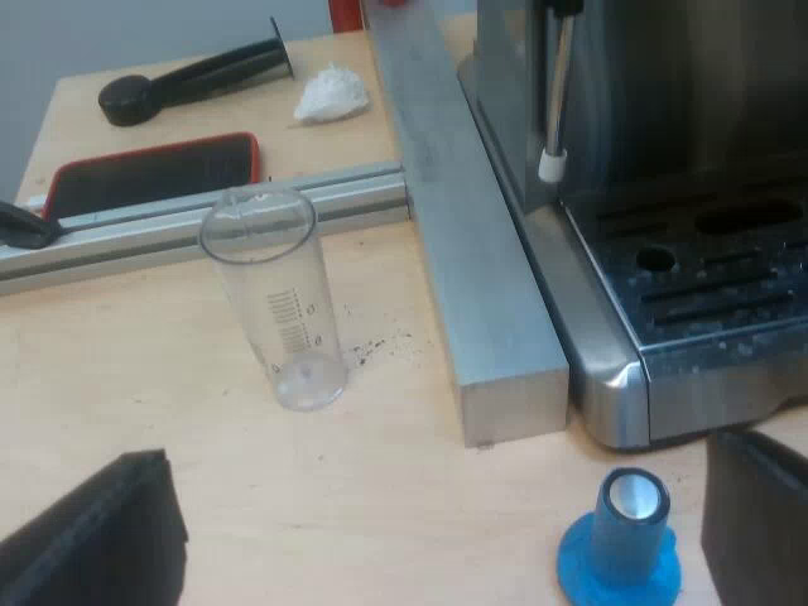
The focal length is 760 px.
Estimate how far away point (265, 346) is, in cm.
36.7
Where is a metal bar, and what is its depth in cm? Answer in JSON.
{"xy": [506, 356], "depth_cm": 35.2}
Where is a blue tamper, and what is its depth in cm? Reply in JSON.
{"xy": [619, 558], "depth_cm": 29.3}
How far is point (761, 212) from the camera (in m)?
0.40
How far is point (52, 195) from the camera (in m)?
0.54
